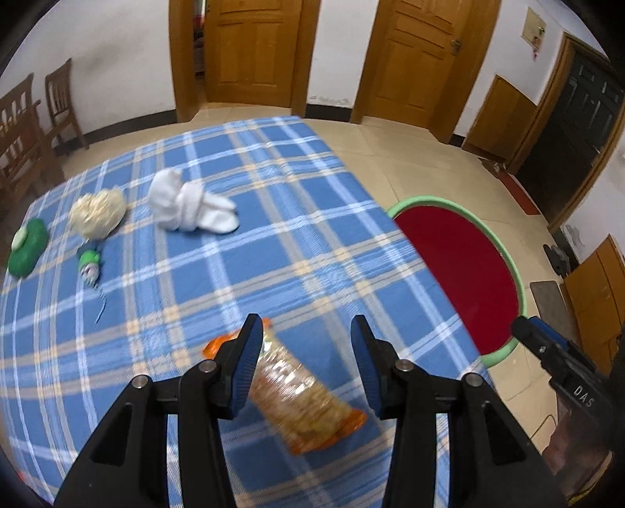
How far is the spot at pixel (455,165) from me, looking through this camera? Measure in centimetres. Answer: 157.5cm
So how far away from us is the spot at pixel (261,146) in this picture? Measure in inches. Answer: 11.9in
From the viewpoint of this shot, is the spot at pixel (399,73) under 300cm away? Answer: yes
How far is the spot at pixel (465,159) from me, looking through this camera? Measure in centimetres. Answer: 169.5cm
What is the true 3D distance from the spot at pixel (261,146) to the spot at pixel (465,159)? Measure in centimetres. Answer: 214.1cm
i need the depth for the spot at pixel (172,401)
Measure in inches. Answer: 2.4in
